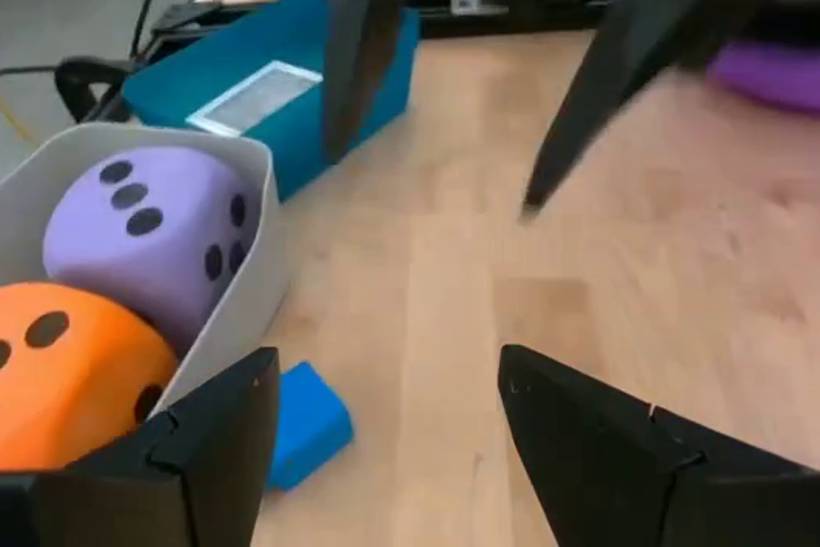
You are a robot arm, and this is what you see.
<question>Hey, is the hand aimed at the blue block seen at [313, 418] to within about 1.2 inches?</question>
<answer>No.</answer>
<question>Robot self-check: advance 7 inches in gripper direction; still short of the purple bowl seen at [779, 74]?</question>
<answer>Yes.</answer>
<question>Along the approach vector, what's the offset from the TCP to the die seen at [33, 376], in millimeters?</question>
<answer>51</answer>
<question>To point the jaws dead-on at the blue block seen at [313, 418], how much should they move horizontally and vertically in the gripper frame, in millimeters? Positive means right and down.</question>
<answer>[-21, 68]</answer>
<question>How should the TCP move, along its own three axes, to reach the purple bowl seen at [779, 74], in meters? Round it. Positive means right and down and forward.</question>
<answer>[0.26, -0.07, 0.24]</answer>
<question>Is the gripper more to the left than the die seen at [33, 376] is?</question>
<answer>No.</answer>
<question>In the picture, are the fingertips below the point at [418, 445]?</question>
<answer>No.</answer>
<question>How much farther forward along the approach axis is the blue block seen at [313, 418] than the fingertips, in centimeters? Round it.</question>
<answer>7</answer>
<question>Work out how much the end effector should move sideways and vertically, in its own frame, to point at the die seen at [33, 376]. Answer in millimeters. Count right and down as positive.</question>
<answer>[-116, 36]</answer>
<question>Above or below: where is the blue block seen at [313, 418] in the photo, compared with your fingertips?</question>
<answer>Below.</answer>
